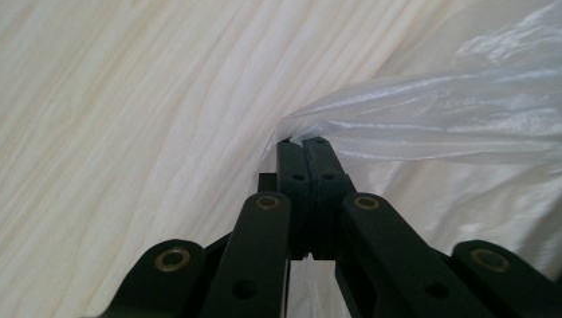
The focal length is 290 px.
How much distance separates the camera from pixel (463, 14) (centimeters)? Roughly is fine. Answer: 14 cm from the camera.
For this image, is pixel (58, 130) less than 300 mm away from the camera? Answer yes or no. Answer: yes
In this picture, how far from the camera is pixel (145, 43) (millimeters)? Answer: That's 157 mm.
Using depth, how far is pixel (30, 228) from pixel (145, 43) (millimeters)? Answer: Looks like 119 mm.
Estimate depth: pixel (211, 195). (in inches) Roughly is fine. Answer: It's roughly 6 in from the lens.
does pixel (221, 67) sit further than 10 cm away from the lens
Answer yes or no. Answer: yes
